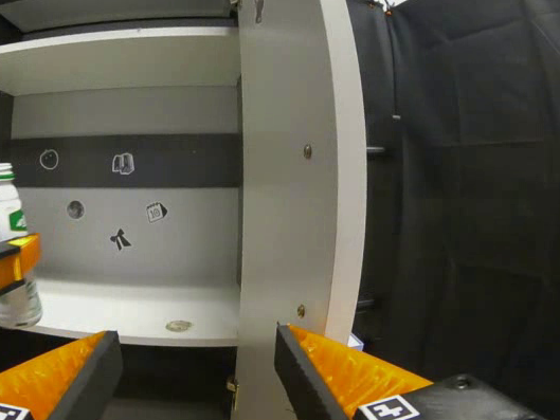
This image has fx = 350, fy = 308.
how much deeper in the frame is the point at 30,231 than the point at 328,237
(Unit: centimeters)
~43.6cm
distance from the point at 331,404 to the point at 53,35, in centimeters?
~82.4cm
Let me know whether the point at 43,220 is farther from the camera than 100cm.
no
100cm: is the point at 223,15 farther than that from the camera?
no
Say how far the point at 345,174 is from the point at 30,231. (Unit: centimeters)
~72.5cm
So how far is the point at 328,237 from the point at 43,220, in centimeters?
~68.3cm
